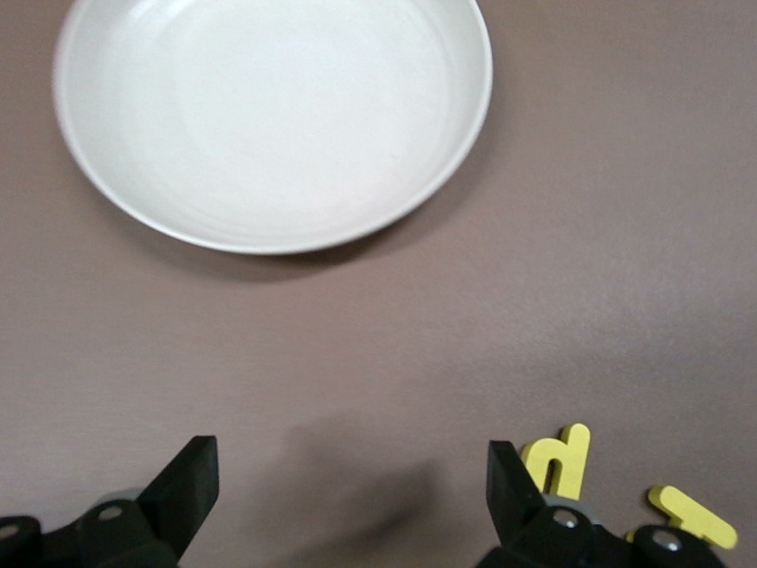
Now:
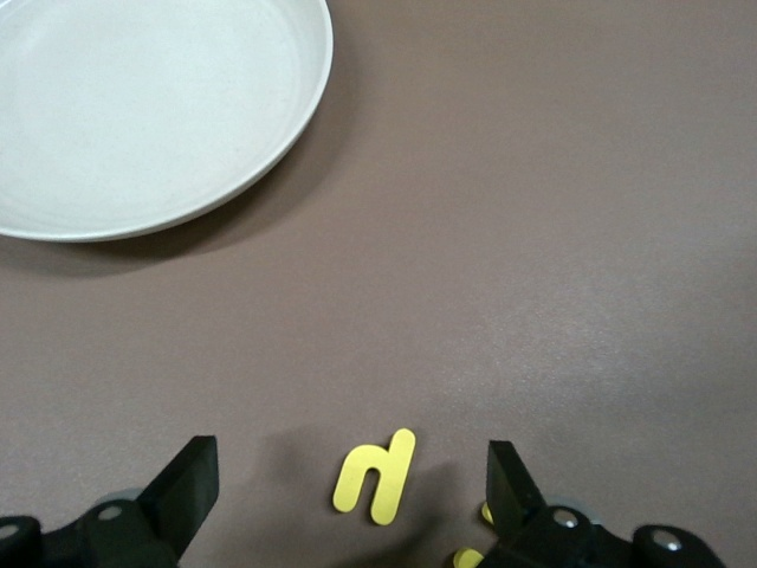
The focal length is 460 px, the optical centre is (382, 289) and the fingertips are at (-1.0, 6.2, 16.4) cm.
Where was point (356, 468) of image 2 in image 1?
[538, 459]
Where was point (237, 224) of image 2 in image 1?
[400, 229]
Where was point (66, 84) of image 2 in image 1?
[222, 91]
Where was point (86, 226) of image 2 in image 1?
[264, 234]
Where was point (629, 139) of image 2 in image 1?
out of view
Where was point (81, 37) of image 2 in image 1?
[228, 43]
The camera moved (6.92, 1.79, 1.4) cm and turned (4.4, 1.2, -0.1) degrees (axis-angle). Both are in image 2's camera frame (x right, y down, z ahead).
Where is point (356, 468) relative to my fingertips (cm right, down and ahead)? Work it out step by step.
In image 1: (538, 459)
Lens distortion: small
Corrected for the turn = (538, 459) rotated by (-4.4, -1.2, 0.1) degrees = (532, 499)
Shift in x = 532 - 356 = 176 px
Pixels from centre = 532 - 382 = 150 px
Depth = (focal length * move right - pixels from centre * move ahead) / shift = (460 * 6.92 - 150 * 1.4) / 176 = (3183.2 - 210) / 176 = 2973.2 / 176 = 16.9 cm
Right of the camera = (x - centre x) * depth / focal length = (356 - 382) * 16.9 / 460 = -1.0 cm
Down from the camera = (y - centre y) * depth / focal length = (468 - 289) * 16.9 / 460 = 6.6 cm
Offset = (right, down, depth) - fingertips = (-1.0, 6.6, 16.9) - (-1.0, 6.2, 16.4) = (0.0, 0.4, 0.5) cm
Between the fingers? yes
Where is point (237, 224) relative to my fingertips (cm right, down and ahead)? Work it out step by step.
In image 1: (400, 229)
Lens distortion: small
Corrected for the turn = (400, 229) rotated by (-4.4, -1.2, 0.1) degrees = (390, 265)
Shift in x = 390 - 237 = 153 px
Pixels from centre = 390 - 382 = 8 px
Depth = (focal length * move right - pixels from centre * move ahead) / shift = (460 * 6.92 - 8 * 1.4) / 153 = (3183.2 - 11.2) / 153 = 3172 / 153 = 20.7 cm
Right of the camera = (x - centre x) * depth / focal length = (237 - 382) * 20.7 / 460 = -6.5 cm
Down from the camera = (y - centre y) * depth / focal length = (224 - 289) * 20.7 / 460 = -2.9 cm
Offset = (right, down, depth) - fingertips = (-6.5, -2.9, 20.7) - (-1.0, 6.2, 16.4) = (-5.5, -9.1, 4.3) cm
Between the fingers? no
